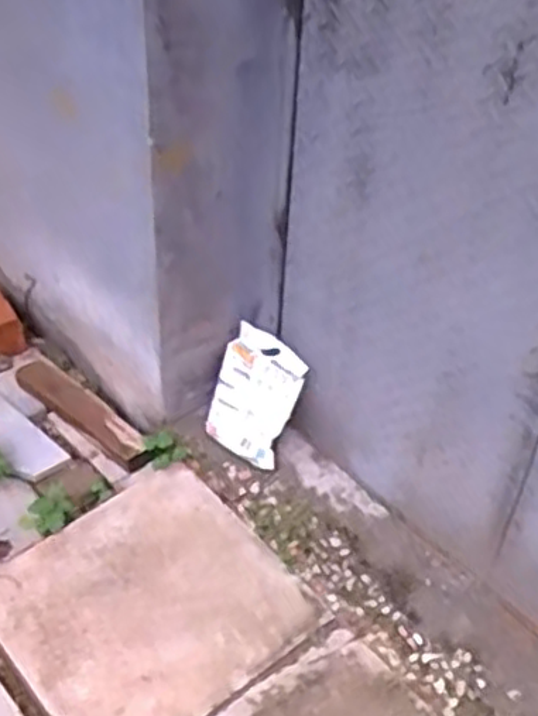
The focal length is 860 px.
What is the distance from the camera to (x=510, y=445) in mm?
1430

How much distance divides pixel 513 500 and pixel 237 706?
0.593m

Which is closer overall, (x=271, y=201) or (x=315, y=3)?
(x=315, y=3)

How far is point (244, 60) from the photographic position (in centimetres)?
145.4

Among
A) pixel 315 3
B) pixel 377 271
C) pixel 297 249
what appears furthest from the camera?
pixel 297 249

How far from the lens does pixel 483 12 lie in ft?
3.671

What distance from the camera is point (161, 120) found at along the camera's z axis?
1.411 meters

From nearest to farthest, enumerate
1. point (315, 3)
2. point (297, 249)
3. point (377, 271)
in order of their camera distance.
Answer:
point (315, 3), point (377, 271), point (297, 249)

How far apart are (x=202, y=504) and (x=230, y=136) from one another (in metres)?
0.738

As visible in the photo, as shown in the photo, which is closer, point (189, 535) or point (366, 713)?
point (366, 713)

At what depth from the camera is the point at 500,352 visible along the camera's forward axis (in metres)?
1.353

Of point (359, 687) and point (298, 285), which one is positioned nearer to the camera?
point (359, 687)

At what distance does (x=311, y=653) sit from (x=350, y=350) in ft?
1.826

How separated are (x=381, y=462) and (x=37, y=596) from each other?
0.710 metres

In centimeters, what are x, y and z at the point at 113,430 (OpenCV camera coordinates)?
(-35.1, 16.3, 194.3)

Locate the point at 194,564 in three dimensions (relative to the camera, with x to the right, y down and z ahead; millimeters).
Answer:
(-148, 407, 1690)

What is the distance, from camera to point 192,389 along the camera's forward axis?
6.203ft

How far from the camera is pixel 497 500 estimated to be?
1.507m

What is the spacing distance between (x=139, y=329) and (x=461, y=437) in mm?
713

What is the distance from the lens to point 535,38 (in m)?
1.082

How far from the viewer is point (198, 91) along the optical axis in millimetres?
1439

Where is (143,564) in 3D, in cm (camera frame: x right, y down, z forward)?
(-24.8, 40.8, 169.0)

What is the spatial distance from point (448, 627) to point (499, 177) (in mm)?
819
